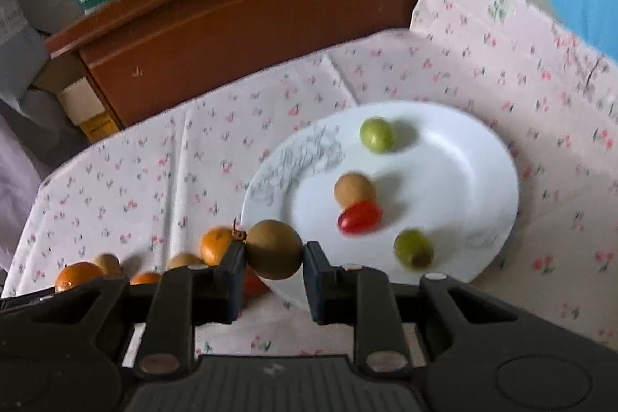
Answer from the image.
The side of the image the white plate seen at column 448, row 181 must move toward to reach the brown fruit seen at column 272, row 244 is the left.
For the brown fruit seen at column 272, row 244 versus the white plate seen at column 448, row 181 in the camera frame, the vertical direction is down.
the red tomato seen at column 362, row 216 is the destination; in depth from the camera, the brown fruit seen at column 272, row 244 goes farther
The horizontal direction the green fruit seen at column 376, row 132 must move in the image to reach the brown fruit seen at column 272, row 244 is left.
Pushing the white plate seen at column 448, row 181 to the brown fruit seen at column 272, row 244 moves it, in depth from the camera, closer
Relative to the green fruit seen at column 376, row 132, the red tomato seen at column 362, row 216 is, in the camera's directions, 23 mm to the left, 60 mm down and 47 mm back.
